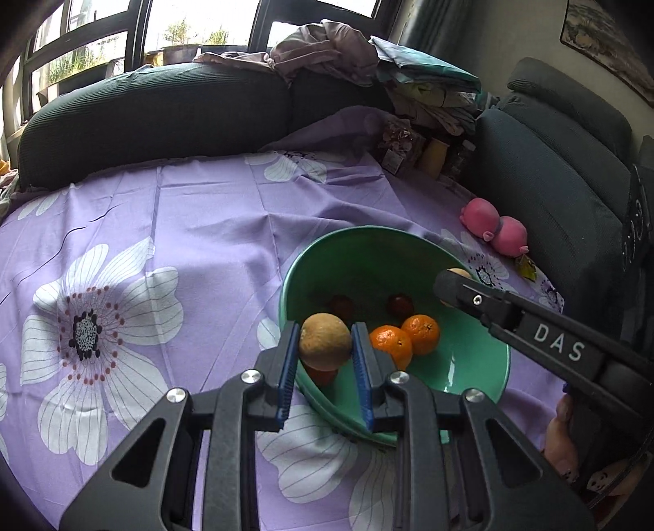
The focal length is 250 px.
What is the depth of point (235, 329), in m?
0.20
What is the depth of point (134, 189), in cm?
31.7
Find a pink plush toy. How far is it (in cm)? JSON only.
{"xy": [505, 233], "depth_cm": 44.6}
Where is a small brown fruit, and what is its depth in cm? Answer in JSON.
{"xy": [325, 342], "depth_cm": 10.9}
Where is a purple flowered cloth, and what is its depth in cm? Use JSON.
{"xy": [142, 281], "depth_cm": 19.5}
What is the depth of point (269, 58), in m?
0.46
